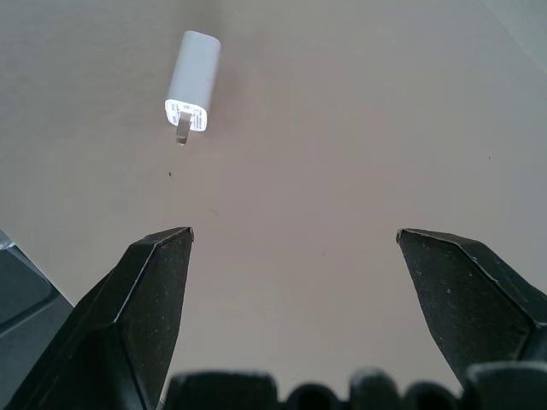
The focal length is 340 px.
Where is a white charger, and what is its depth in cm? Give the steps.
Position in the image: (197, 67)
Edges: (180, 142), (201, 33)
Size in pixels = √((201 − 180)² + (142 − 33)²) = 111 px
Physical size ≈ 6.8 cm
Depth = focal length × physical size / size in pixels = 340 × 6.8 / 111 = 20.8 cm
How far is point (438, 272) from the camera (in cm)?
8.3
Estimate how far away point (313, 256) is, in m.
0.216
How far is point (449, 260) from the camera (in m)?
0.078
